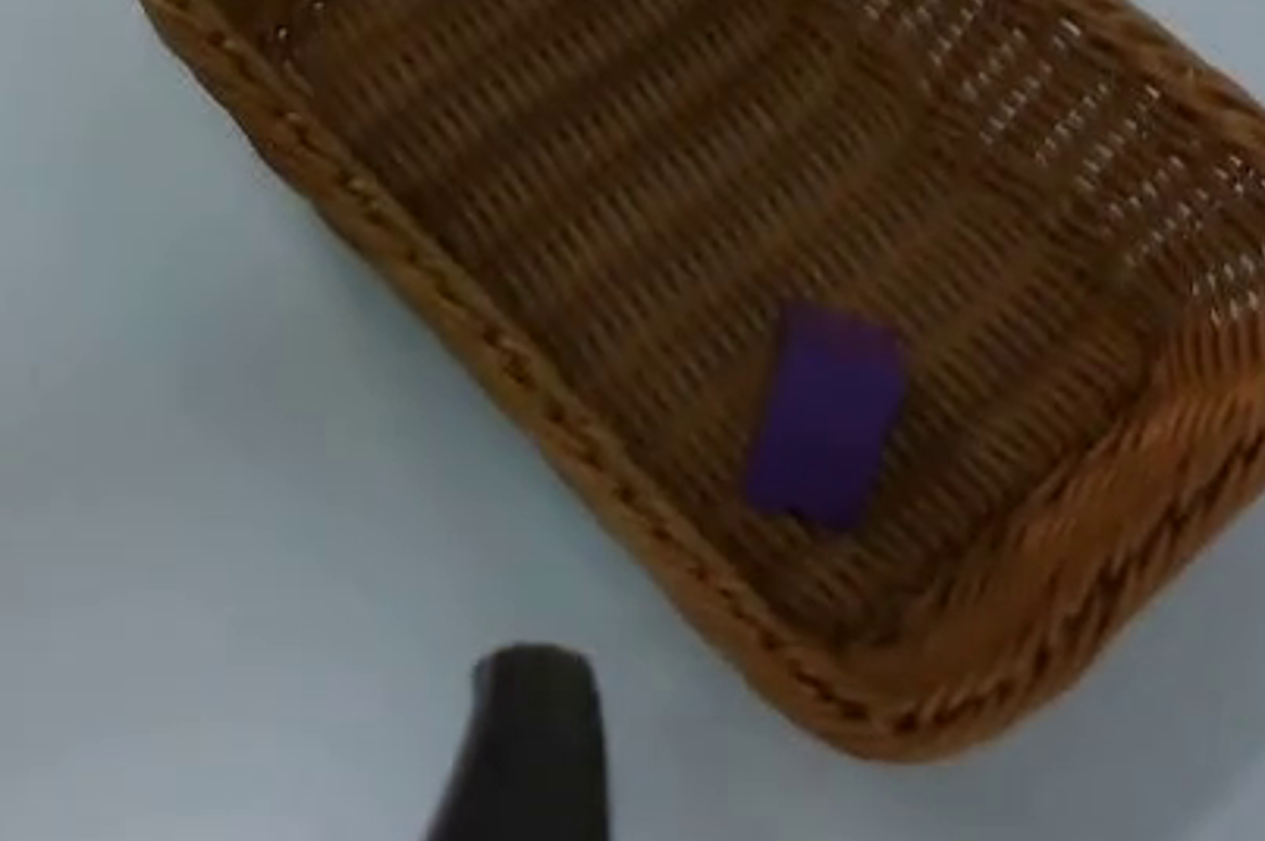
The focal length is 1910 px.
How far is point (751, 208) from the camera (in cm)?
52.2
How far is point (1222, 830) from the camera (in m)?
0.46
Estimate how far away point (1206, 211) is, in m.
0.49
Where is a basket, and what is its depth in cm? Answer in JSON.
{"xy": [717, 54], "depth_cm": 54.5}
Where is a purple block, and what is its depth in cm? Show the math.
Position in the image: (842, 368)
Opposite edges: (804, 520), (852, 315)
Span in the image = √((852 - 804)² + (520 - 315)²) = 211 px
Actual span ≈ 5.5 cm
Depth = focal length · actual span / span in the image = 1910 · 5.5 / 211 = 49.8 cm
